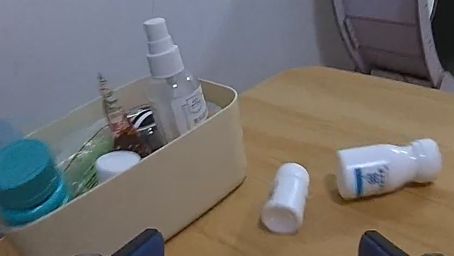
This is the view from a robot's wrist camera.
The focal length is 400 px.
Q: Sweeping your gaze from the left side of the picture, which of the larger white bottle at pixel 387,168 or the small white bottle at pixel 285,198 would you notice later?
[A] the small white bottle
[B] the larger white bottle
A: B
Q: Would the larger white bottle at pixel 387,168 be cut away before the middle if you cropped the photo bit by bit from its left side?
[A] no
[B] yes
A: A
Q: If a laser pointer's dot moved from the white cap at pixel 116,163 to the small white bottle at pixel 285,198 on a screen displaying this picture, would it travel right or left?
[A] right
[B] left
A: A
